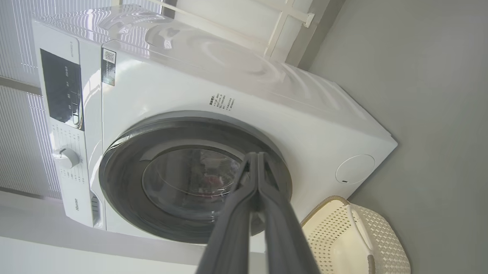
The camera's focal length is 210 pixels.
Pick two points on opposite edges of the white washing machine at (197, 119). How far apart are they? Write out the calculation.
Physical size ≈ 79.7 cm
Edges: (51, 140), (351, 98)
Size in the image = √((351 - 51)² + (140 - 98)²) = 303 px
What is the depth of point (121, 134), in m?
0.428
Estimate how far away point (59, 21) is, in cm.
36.6
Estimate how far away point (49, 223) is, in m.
1.318
